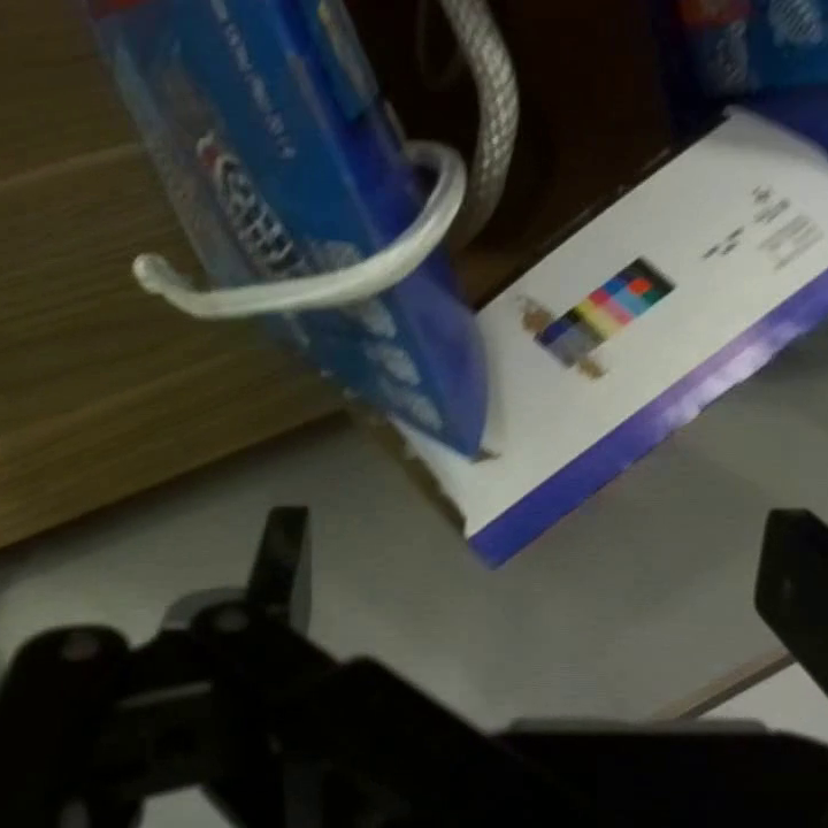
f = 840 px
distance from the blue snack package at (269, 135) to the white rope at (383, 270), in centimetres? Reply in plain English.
Straight-line distance, the blue snack package at (269, 135) to the white rope at (383, 270): 3.7 cm.
